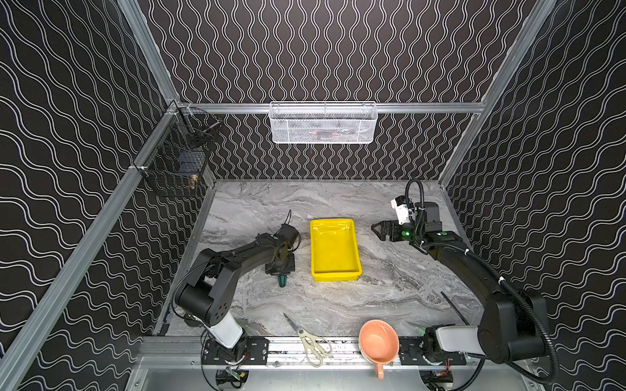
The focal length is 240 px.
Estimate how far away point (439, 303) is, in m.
0.856
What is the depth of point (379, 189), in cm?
119.9
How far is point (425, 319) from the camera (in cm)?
82.2
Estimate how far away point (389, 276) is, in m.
0.923
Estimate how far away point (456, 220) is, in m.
1.149
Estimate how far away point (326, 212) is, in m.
1.114
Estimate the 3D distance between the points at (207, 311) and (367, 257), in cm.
65.6
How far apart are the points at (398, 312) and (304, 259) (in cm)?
38.5
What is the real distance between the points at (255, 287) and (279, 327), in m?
0.168
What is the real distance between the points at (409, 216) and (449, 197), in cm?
59.9
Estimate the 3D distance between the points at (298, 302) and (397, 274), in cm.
38.5
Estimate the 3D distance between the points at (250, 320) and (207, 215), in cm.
51.6
